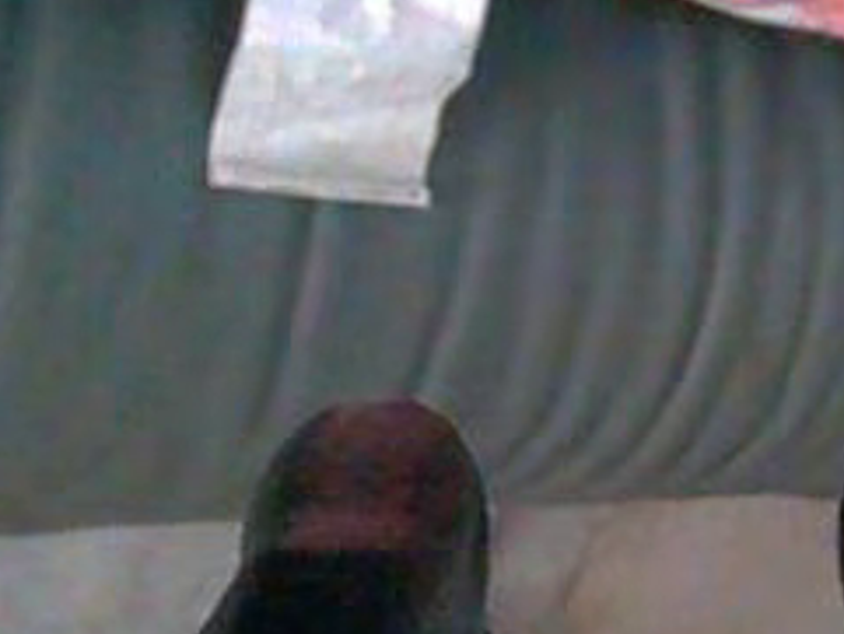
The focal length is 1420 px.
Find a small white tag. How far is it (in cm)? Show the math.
Position in the image: (348, 64)
Opposite edges: (233, 66), (448, 93)
Apparent span = sqrt((448 - 233)**2 + (93 - 66)**2) = 217 px
Actual span ~ 4.2 cm
Distance = focal length * actual span / apparent span = 1420 * 4.2 / 217 = 27.5 cm
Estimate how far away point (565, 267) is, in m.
0.317
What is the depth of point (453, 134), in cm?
29.6
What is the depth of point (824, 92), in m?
0.337
